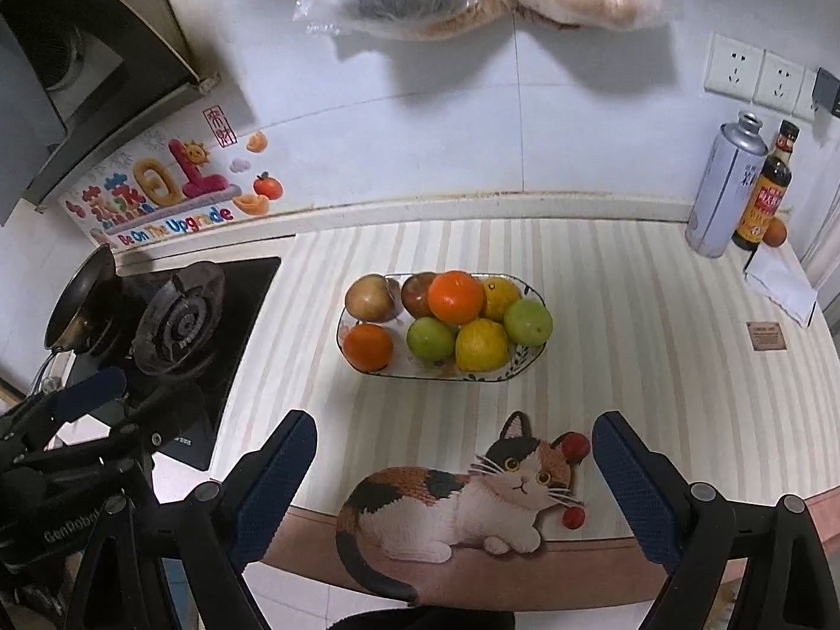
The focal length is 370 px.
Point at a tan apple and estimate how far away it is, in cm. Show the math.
Position in the image: (370, 297)
Edges: (345, 308), (391, 293)
Size in pixels = √((391 − 345)² + (308 − 293)²) = 48 px
Physical size ≈ 6.6 cm
Depth = focal length × physical size ÷ size in pixels = 370 × 6.6 ÷ 48 = 50.9 cm
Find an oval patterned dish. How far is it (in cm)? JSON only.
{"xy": [530, 352], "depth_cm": 44.0}
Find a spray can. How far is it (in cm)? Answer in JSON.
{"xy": [723, 189], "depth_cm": 39.7}
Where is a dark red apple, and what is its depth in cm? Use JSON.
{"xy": [415, 293], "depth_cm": 46.2}
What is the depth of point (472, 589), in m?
0.31
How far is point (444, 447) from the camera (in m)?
0.41
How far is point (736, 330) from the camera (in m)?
0.42
